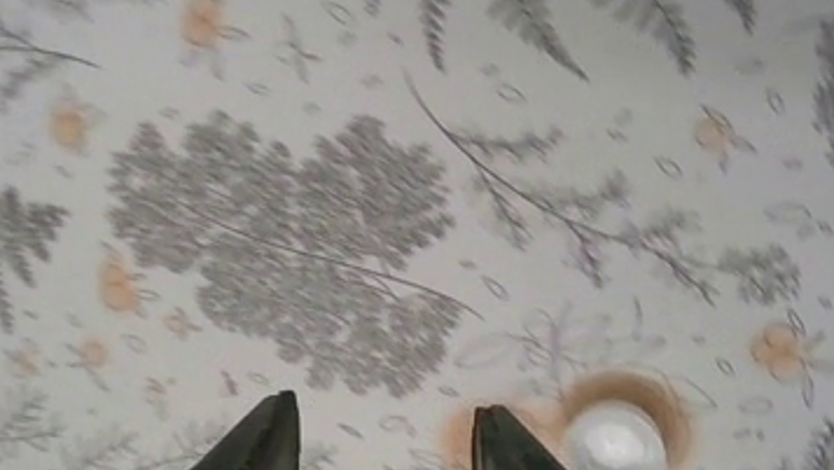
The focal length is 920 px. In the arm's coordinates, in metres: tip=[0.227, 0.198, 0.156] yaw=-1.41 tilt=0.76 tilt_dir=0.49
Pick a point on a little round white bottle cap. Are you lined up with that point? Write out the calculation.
Little round white bottle cap: pixel (617, 438)
Spot straight below the gripper: (527, 290)
Error right in the picture ≈ 0.030 m
Error up in the picture ≈ -0.044 m
Picture right, in the arm's axes = (cos(yaw), sin(yaw)) = (cos(-1.41), sin(-1.41)) = (0.160, -0.987)
Picture up, in the arm's axes = (-sin(yaw), cos(yaw)) = (0.987, 0.160)
Move = error right × picture right + error up × picture up = 0.030 × (0.160, -0.987) + (-0.044) × (0.987, 0.160) = (-0.039, -0.037) m
New position = tip + move = (0.227, 0.198) + (-0.039, -0.037) = (0.188, 0.161) m
Distance to move = √((-0.039)² + (-0.037)²) = 0.054 m
Lined up (within 0.02 m)? 0.054 ≥ 0.02, so no
